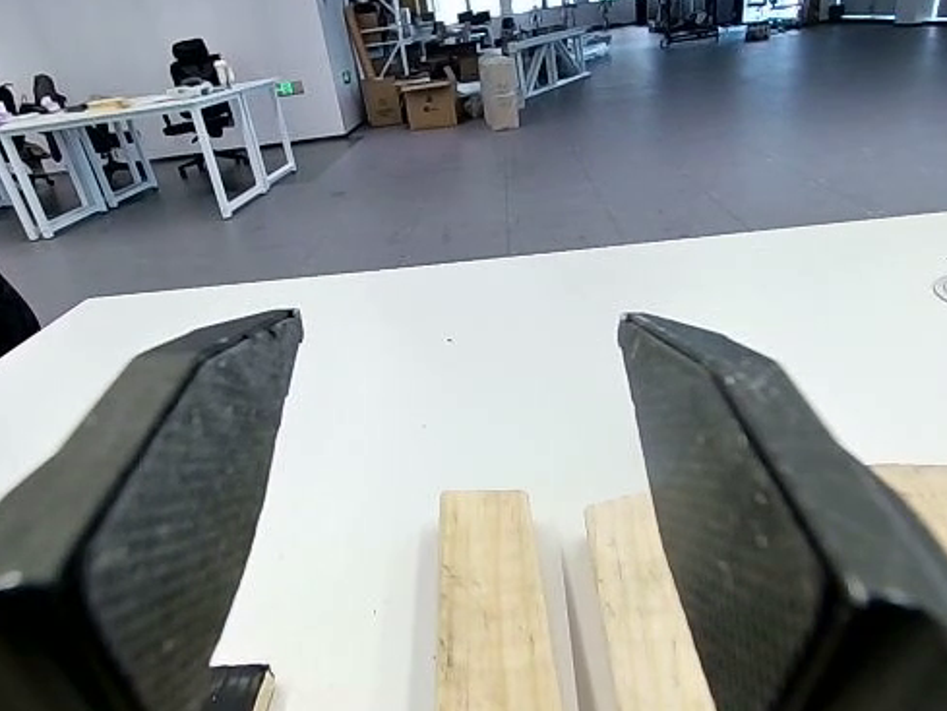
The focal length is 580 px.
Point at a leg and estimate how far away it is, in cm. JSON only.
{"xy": [502, 620], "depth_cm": 17.9}
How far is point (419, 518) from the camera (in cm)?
25.2
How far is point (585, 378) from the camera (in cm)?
32.7
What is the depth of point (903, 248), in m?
0.414
